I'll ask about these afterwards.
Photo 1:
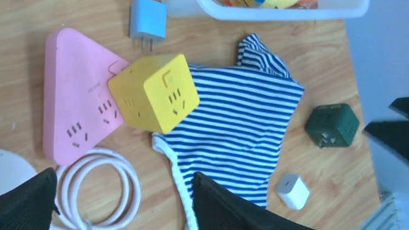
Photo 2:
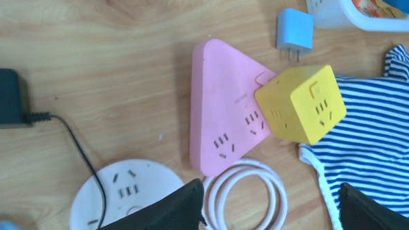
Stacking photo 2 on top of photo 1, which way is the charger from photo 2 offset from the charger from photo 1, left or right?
Right.
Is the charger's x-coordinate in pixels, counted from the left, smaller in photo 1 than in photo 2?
Yes.
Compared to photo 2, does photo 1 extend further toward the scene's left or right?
Right.
